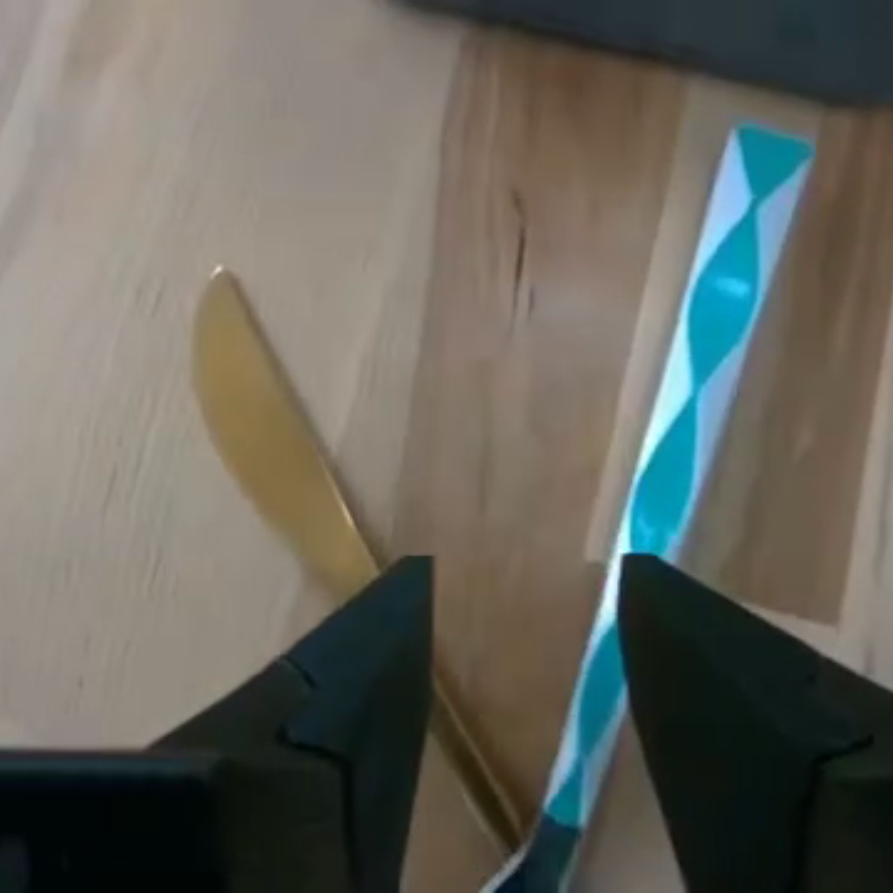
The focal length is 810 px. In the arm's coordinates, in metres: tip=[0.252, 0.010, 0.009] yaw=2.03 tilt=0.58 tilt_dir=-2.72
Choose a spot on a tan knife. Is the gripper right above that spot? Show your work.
Tan knife: at (266, 442)
Going straight down, the gripper lands at: (523, 601)
Gap right in the picture ≈ -0.043 m
Gap up in the picture ≈ 0.026 m
Picture right, in the arm's axes = (cos(yaw), sin(yaw)) = (cos(2.03), sin(2.03)) = (-0.443, 0.896)
Picture up, in the arm's axes = (-sin(yaw), cos(yaw)) = (-0.896, -0.443)
Move = gap right * picture right + gap up * picture up = -0.043 * (-0.443, 0.896) + 0.026 * (-0.896, -0.443) = (-0.004, -0.050) m
Target = tip + move = (0.252, 0.010) + (-0.004, -0.050) = (0.248, -0.040) m
Length of the move = sqrt((-0.004)^2 + (-0.050)^2) = 0.050 m
Lined up (within 0.02 m)? 0.050 >= 0.02, so no
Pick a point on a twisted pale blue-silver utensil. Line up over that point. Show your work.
Twisted pale blue-silver utensil: at (688, 410)
Going straight down, the gripper lands at: (523, 601)
Gap right in the picture ≈ 0.028 m
Gap up in the picture ≈ 0.032 m
Picture right, in the arm's axes = (cos(yaw), sin(yaw)) = (cos(2.03), sin(2.03)) = (-0.443, 0.896)
Picture up, in the arm's axes = (-sin(yaw), cos(yaw)) = (-0.896, -0.443)
Move = gap right * picture right + gap up * picture up = 0.028 * (-0.443, 0.896) + 0.032 * (-0.896, -0.443) = (-0.041, 0.011) m
Target = tip + move = (0.252, 0.010) + (-0.041, 0.011) = (0.211, 0.021) m
Length of the move = sqrt((-0.041)^2 + 0.011^2) = 0.042 m
Lined up before moving (within 0.02 m)? 0.042 >= 0.02, so no
